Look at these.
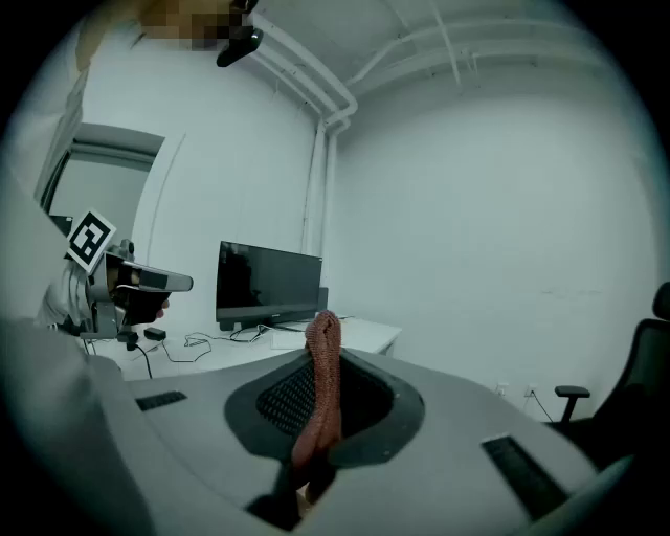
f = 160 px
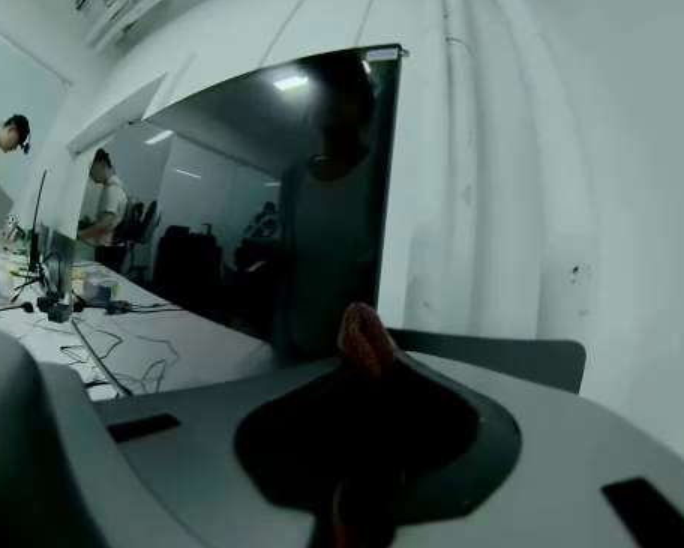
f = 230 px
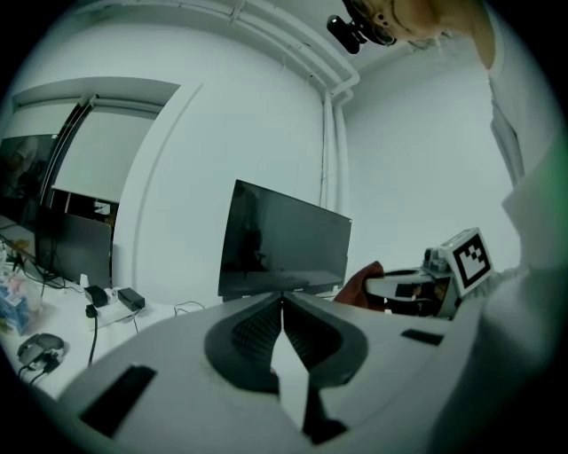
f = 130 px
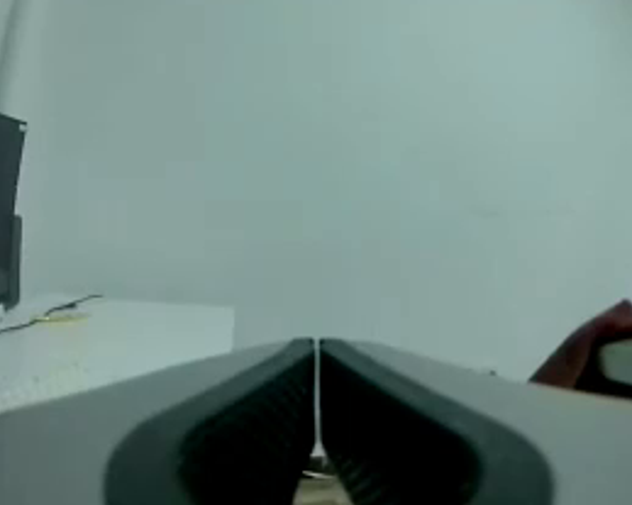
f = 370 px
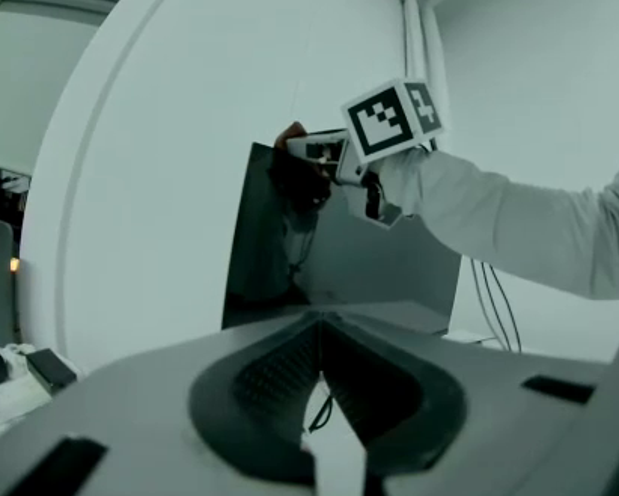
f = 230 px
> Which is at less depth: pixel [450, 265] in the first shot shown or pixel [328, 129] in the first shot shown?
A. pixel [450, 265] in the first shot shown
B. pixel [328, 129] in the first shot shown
A. pixel [450, 265] in the first shot shown
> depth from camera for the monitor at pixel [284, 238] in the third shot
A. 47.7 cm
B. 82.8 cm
A. 47.7 cm
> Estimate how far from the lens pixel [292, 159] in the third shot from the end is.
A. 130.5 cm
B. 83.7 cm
B. 83.7 cm
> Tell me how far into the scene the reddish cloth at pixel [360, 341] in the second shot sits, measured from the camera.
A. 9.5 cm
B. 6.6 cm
A. 9.5 cm
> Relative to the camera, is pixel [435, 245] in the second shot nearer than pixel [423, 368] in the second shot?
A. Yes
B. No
B. No
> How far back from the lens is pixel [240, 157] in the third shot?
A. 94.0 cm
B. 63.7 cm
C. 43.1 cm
B. 63.7 cm
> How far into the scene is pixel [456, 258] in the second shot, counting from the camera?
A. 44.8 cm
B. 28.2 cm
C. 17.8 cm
B. 28.2 cm
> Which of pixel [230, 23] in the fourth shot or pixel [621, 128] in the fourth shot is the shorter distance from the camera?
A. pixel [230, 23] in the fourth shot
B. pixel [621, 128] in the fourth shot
A. pixel [230, 23] in the fourth shot
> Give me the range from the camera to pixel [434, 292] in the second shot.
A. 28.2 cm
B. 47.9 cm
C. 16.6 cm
A. 28.2 cm
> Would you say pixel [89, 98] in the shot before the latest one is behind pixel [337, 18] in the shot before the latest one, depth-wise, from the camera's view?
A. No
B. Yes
A. No
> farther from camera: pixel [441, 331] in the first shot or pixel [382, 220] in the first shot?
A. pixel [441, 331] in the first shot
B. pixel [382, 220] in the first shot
B. pixel [382, 220] in the first shot
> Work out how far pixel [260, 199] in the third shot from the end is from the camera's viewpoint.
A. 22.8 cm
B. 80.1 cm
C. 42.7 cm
C. 42.7 cm
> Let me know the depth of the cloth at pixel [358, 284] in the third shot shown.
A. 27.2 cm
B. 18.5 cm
B. 18.5 cm
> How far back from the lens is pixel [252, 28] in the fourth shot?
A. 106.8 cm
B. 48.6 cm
A. 106.8 cm
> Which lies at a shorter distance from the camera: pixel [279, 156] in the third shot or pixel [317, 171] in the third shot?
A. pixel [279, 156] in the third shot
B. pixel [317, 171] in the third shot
A. pixel [279, 156] in the third shot
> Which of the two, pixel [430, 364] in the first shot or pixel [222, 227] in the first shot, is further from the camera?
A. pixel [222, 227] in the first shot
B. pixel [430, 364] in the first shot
B. pixel [430, 364] in the first shot
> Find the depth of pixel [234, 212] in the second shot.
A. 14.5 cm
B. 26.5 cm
A. 14.5 cm
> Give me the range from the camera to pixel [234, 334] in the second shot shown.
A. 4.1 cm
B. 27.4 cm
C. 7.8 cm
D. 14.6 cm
D. 14.6 cm
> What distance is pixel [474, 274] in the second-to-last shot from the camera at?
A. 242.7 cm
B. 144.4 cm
B. 144.4 cm
